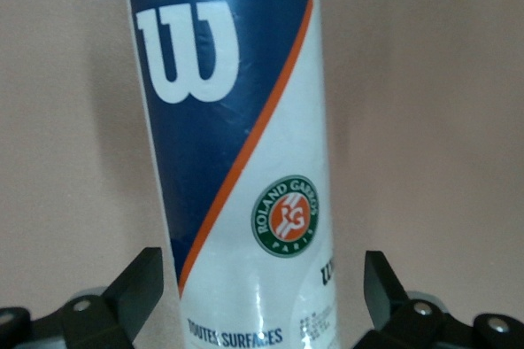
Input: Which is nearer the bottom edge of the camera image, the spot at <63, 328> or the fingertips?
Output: the spot at <63, 328>
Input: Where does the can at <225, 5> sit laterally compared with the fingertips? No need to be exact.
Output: left 8 mm
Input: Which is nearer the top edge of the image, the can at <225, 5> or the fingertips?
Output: the can at <225, 5>
